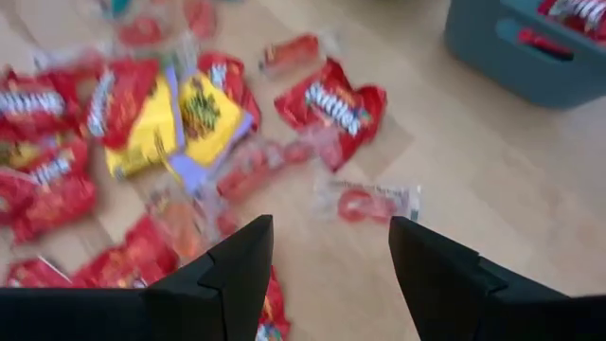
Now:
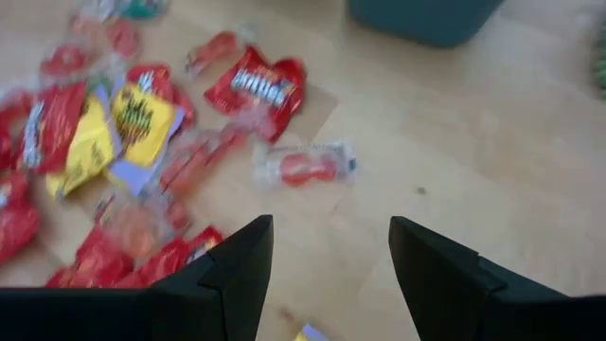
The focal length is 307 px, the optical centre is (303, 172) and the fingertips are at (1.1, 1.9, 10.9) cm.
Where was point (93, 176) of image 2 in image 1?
[152, 163]
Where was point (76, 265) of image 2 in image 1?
[123, 249]
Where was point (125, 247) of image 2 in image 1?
[172, 243]
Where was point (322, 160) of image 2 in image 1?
[384, 203]
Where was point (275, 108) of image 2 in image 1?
[346, 135]
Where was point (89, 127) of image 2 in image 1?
[154, 111]
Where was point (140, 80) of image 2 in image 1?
[212, 71]
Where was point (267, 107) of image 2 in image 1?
[338, 132]
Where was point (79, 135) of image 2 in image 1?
[143, 117]
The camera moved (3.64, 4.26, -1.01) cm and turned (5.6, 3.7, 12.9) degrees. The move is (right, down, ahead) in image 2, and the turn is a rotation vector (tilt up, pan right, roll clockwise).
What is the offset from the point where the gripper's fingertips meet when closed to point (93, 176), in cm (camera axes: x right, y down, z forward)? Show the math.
In image 1: (152, 163)
Lens distortion: small
Corrected for the turn = (152, 163) rotated by (-5.6, -3.7, -12.9) degrees = (131, 231)
Disparity in y = 231 - 176 = 55 px
Pixels from centre = 231 - 172 = 59 px
Depth = (focal length · move down - pixels from centre · move ahead) / disparity = (307 · 4.26 - 59 · (-1.01)) / 55 = (1307.82 - (-59.59)) / 55 = 1367.41 / 55 = 24.9 cm
Right of the camera ≈ -17.2 cm
Down from the camera ≈ 0.3 cm
Offset = (right, down, depth) - fingertips = (-17.2, 0.3, 24.9) - (1.1, 1.9, 10.9) = (-18.3, -1.6, 14.0) cm
If I closed now, would that point be between the fingertips? no
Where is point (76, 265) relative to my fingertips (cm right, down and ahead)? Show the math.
In image 1: (123, 249)
Lens distortion: small
Corrected for the turn = (123, 249) rotated by (-5.6, -3.7, -12.9) degrees = (115, 330)
Disparity in y = 330 - 265 = 65 px
Pixels from centre = 330 - 172 = 158 px
Depth = (focal length · move down - pixels from centre · move ahead) / disparity = (307 · 4.26 - 158 · (-1.01)) / 65 = (1307.82 - (-159.58)) / 65 = 1467.4 / 65 = 22.6 cm
Right of the camera ≈ -16.9 cm
Down from the camera ≈ 6.9 cm
Offset = (right, down, depth) - fingertips = (-16.9, 6.9, 22.6) - (1.1, 1.9, 10.9) = (-18.0, 5.0, 11.7) cm
If I closed now, would that point be between the fingertips? no
